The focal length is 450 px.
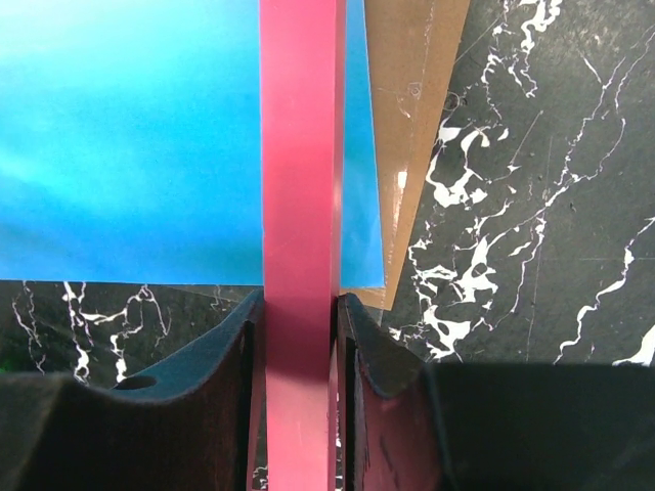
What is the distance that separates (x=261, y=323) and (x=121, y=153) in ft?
0.559

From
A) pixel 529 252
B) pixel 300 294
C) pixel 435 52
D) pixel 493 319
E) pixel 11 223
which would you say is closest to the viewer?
pixel 300 294

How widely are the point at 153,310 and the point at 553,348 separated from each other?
25.1 centimetres

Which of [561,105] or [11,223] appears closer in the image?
[561,105]

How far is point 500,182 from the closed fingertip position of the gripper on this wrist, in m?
0.119

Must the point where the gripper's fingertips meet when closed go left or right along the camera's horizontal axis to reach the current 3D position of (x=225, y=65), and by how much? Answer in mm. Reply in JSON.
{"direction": "left", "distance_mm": 39}

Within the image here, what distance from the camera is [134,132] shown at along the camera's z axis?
0.774 ft

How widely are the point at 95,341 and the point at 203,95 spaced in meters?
0.216

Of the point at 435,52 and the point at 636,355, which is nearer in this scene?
the point at 435,52

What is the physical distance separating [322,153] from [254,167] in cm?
12.3

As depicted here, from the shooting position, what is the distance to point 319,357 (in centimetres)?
13.4

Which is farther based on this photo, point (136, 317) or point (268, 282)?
point (136, 317)

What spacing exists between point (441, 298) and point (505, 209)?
6.0cm

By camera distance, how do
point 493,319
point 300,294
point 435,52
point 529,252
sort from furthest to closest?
point 493,319 → point 529,252 → point 435,52 → point 300,294

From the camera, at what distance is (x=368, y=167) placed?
0.706 feet

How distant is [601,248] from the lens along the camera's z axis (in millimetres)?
213

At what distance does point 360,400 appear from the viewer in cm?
6.3

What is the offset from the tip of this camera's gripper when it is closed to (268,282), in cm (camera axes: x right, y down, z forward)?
(-0.8, -0.8, -2.1)

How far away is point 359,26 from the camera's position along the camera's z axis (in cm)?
18.8

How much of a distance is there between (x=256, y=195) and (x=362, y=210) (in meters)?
0.058

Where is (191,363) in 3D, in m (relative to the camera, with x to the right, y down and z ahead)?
(-0.026, 0.023, 0.085)

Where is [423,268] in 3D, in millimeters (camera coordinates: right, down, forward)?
(51, 12, 240)

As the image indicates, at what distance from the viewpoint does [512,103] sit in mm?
193

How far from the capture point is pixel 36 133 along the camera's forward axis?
0.250 m

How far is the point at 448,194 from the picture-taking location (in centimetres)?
21.8

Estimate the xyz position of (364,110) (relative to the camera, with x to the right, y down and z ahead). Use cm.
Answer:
(1.7, -6.1, 20.3)

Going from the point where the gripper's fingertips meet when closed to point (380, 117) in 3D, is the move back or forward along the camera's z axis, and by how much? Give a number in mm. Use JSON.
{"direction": "forward", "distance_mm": 56}
